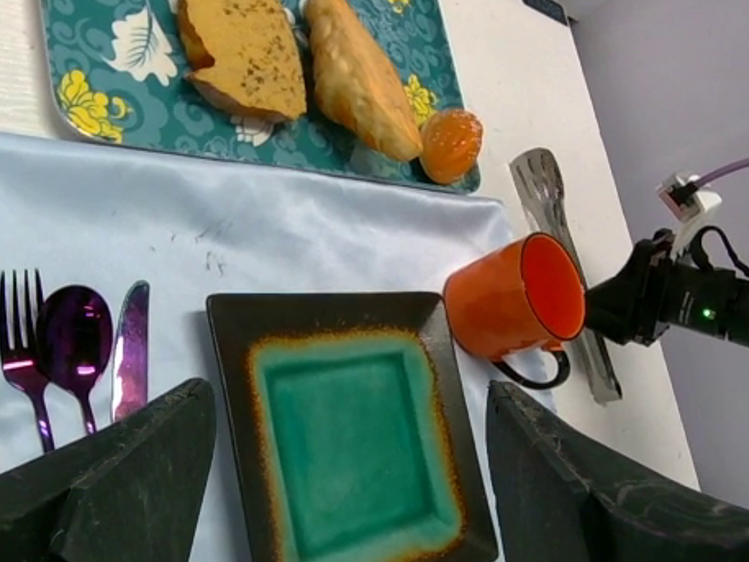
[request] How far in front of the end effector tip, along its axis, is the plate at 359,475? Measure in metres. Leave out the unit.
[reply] 0.111
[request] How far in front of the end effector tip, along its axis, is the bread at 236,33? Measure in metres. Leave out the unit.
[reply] 0.340
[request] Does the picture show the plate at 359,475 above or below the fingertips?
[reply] below
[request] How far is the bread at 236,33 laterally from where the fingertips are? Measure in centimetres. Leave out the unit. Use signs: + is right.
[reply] -8.7
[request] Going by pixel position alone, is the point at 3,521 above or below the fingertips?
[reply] below
